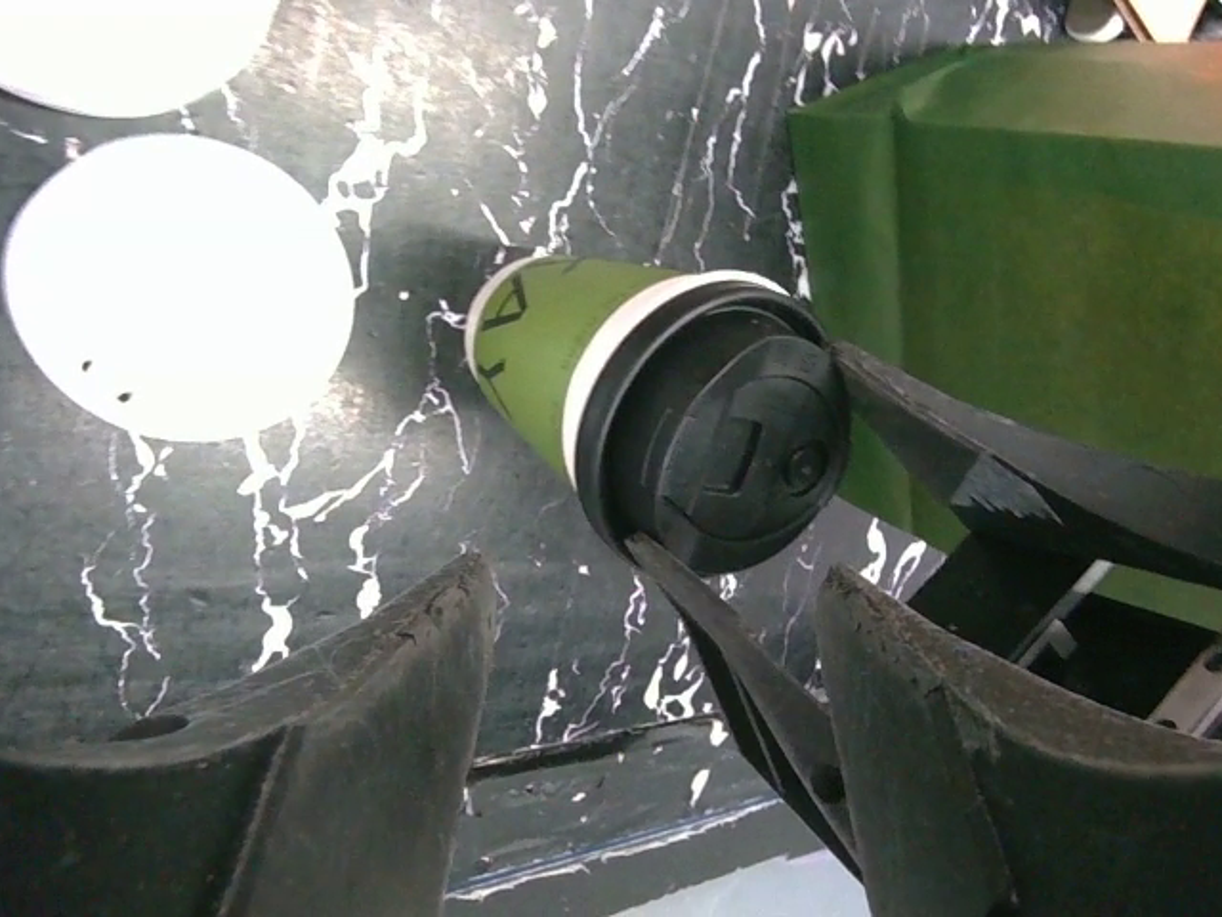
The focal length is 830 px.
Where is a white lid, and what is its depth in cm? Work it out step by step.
Position in the image: (176, 276)
Endpoints: (111, 423), (247, 151)
Apparent size = √((247 − 111)² + (423 − 151)²) = 304 px
True size ≈ 8.8 cm
Depth = focal length × true size / apparent size = 830 × 8.8 / 304 = 24.0 cm
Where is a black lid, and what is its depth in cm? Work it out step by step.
Position in the image: (722, 453)
Endpoints: (667, 548), (786, 298)
Apparent size = √((786 − 667)² + (548 − 298)²) = 277 px
True size ≈ 7.4 cm
Depth = focal length × true size / apparent size = 830 × 7.4 / 277 = 22.2 cm
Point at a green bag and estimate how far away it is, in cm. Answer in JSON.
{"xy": [1148, 237], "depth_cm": 24.5}
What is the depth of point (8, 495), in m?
0.239
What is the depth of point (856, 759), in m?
0.108
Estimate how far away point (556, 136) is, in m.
0.296
